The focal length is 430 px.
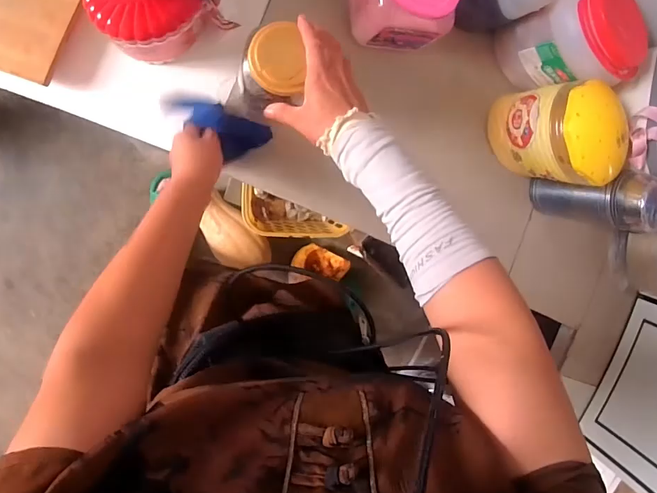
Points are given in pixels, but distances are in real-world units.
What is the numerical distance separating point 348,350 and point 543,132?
0.425 m

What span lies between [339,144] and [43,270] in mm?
1210

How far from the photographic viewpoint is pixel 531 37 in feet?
1.955

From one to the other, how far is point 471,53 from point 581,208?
348 millimetres

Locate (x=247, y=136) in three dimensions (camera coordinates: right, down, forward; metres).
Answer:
(-0.112, -0.155, 0.585)

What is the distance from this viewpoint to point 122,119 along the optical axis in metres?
0.560

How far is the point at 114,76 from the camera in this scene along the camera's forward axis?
562 millimetres

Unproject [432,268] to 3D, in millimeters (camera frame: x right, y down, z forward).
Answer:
(91, 20, 369)

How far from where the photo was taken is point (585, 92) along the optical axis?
50.1 centimetres

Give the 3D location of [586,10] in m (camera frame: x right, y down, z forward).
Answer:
(0.401, -0.312, 0.475)

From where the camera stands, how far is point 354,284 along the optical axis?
135.2 centimetres

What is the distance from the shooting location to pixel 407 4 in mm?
504

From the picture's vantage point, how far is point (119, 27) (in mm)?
417

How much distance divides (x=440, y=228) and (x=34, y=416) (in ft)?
1.168

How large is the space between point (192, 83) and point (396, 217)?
390mm

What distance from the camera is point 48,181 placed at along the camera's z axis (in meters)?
1.147

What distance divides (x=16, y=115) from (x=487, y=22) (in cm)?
136.6

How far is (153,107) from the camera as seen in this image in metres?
0.576
